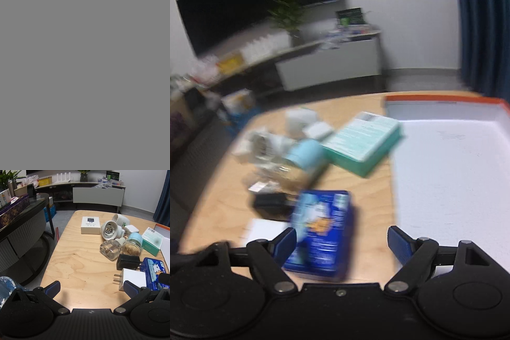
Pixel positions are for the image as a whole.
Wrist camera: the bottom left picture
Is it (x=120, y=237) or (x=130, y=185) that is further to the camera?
(x=130, y=185)

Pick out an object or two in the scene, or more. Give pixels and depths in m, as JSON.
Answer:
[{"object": "black adapter", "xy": [128, 262], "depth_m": 0.192}, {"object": "white charger", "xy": [133, 278], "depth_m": 0.167}, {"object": "blue tin", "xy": [154, 270], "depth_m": 0.167}, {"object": "bench", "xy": [79, 260], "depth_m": 0.241}]

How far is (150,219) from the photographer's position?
131.1cm

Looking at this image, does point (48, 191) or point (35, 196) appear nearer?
point (35, 196)

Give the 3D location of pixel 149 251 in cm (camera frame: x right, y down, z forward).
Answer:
(19.7, -1.4, 25.5)

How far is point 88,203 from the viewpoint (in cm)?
151.5

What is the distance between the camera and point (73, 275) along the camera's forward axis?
0.211 metres

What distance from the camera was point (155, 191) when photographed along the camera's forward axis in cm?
104.9

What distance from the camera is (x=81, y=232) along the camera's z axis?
1.013ft

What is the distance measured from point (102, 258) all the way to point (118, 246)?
0.050m

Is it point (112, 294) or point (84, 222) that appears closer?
point (112, 294)

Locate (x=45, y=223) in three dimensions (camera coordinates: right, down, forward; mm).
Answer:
(-289, -226, 644)

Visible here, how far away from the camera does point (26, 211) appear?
347 mm

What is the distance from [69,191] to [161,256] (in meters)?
1.352

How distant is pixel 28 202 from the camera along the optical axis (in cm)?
39.3

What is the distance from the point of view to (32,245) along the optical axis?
525mm

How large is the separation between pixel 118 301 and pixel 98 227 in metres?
0.217

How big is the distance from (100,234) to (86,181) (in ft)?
4.000
